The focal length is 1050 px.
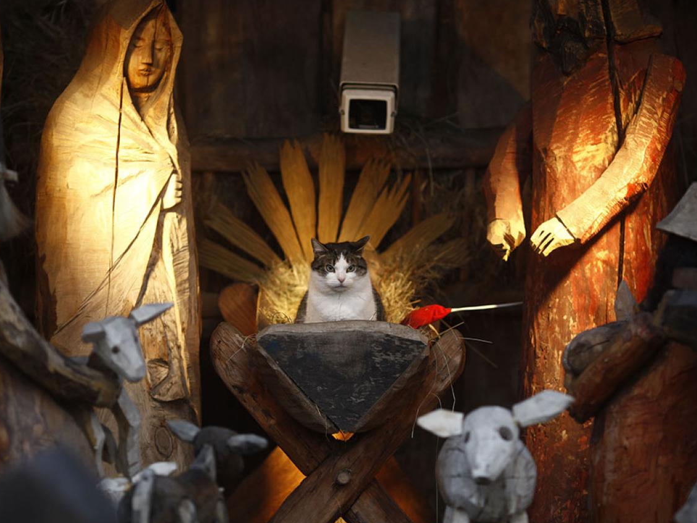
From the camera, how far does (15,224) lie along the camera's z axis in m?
3.05

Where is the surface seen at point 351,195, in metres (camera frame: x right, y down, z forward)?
(0.02, -0.34, 5.32)

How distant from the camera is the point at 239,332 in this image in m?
3.94

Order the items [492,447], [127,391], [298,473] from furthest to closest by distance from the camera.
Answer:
[298,473] → [127,391] → [492,447]

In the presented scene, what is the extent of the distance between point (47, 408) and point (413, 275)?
2.40 meters

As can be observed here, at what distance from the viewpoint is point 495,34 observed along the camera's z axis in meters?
5.35

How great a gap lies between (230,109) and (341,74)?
2.32ft

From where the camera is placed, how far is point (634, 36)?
3.95 meters

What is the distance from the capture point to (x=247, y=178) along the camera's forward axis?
5.14 m

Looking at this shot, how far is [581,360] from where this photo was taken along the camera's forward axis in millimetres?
3166

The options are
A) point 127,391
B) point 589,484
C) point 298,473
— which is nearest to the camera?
point 589,484

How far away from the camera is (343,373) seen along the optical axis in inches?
139

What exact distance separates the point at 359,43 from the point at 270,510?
2.19m

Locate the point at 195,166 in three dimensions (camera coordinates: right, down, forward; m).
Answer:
(-0.75, -0.47, 5.18)

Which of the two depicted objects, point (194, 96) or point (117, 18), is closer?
point (117, 18)

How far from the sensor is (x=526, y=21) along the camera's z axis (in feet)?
17.4

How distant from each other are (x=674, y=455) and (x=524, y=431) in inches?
43.5

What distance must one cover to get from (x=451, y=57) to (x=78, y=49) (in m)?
1.86

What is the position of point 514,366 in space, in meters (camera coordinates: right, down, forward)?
(0.86, 0.54, 5.46)

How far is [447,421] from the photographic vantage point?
2.73 m

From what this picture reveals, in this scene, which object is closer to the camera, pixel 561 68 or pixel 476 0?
pixel 561 68

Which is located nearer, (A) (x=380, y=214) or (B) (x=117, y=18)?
(B) (x=117, y=18)

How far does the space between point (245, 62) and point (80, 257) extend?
5.69 ft
